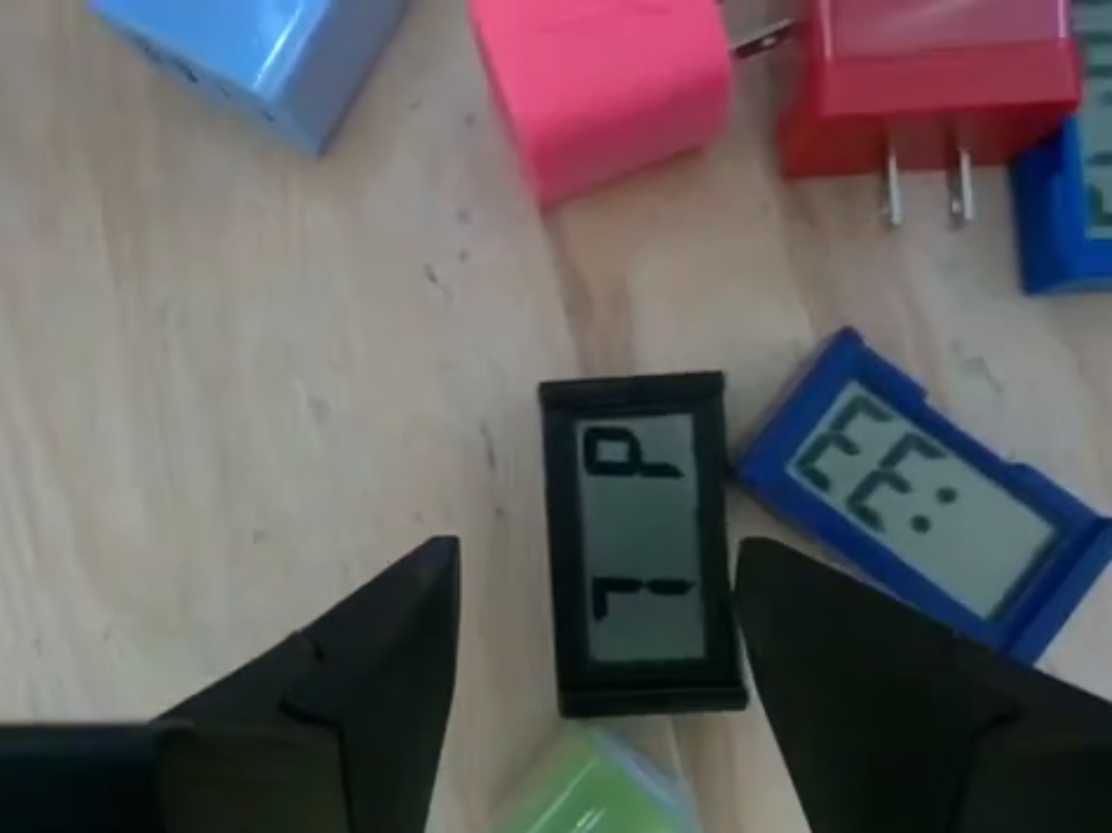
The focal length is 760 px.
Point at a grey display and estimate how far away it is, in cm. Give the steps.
Position in the image: (639, 470)
Opposite edges: (634, 419), (647, 661)
Apparent span = √((647 - 634)² + (661 - 419)²) = 242 px
Real span ≈ 4.3 cm
Depth = focal length × real span / apparent span = 760 × 4.3 / 242 = 13.5 cm
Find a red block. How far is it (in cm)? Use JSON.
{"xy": [934, 73], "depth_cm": 12.4}
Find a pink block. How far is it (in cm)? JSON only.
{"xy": [606, 69], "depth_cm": 12.4}
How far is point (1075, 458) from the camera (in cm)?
14.5
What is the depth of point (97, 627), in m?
0.16
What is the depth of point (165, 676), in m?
0.16
